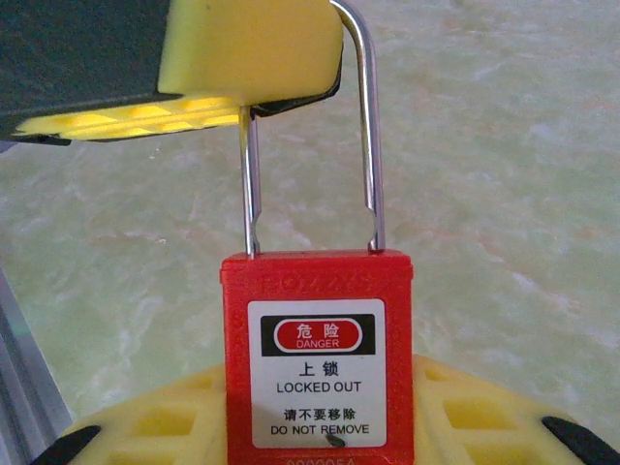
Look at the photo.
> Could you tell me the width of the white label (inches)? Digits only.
1.0
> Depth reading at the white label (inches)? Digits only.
2.9
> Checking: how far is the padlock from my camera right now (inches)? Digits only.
2.9
